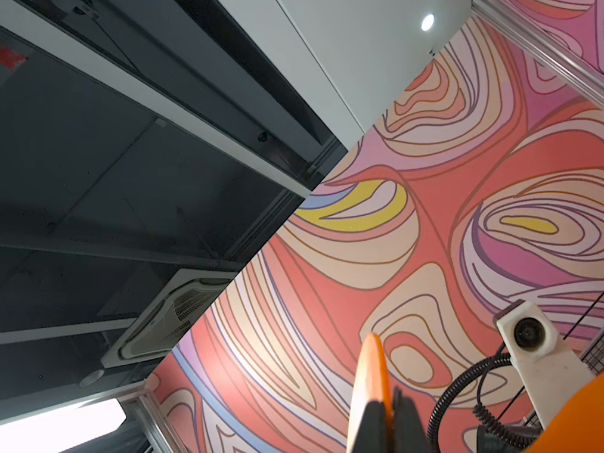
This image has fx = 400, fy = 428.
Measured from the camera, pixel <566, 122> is 66.1 cm away.
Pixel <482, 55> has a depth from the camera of 74.3 cm.
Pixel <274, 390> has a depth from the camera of 81.9 cm.
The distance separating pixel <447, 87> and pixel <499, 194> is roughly 23.5 cm.
